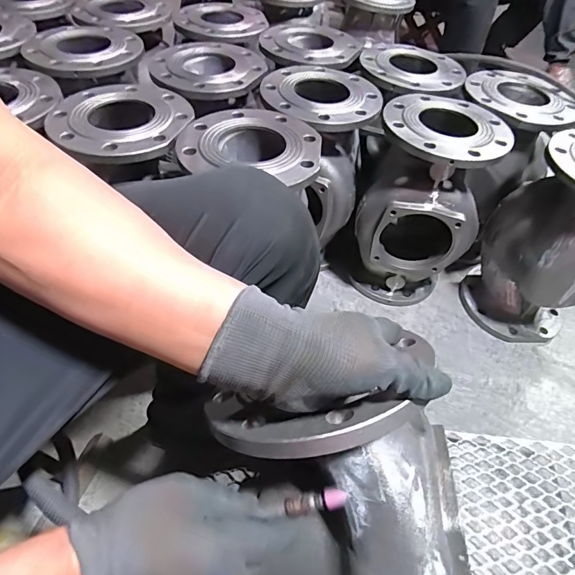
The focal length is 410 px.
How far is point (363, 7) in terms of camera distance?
1.08m

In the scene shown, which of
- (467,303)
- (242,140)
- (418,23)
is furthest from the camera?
(418,23)

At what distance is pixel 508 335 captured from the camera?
2.780 feet

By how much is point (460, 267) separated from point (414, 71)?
460 mm

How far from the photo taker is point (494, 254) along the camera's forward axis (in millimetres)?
847

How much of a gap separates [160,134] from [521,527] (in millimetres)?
782

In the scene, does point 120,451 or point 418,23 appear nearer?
point 120,451

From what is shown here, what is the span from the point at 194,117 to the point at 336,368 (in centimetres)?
52.8

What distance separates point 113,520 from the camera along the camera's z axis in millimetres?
283

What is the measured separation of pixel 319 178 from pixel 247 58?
0.29 metres

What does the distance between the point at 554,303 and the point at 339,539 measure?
62.7 cm

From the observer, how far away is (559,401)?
77.1 centimetres

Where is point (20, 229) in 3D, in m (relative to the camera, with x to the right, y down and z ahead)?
(-0.172, -0.037, 0.265)

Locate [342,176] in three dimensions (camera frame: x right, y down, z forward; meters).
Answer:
(0.100, -0.205, 0.754)

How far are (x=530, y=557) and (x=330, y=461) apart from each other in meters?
0.46

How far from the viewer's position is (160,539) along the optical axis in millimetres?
278

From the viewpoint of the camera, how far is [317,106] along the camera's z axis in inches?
26.97

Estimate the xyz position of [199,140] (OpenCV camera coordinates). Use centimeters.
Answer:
(-12.9, -21.6, 60.2)

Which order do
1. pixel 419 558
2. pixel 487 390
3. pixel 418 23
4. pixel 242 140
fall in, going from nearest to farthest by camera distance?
pixel 419 558 < pixel 242 140 < pixel 487 390 < pixel 418 23

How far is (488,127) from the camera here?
680mm

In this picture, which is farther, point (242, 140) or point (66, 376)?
point (242, 140)

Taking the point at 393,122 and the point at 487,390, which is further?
the point at 487,390

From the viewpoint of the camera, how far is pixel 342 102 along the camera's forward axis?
694mm
